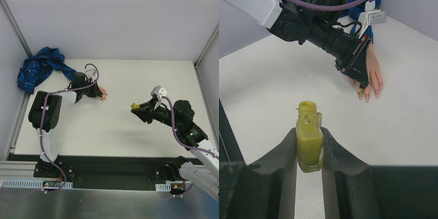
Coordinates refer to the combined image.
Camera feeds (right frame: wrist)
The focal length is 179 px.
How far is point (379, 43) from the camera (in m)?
0.61
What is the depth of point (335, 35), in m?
0.39
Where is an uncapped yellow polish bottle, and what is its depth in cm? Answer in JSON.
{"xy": [309, 142], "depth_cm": 11.2}
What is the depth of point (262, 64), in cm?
63.3
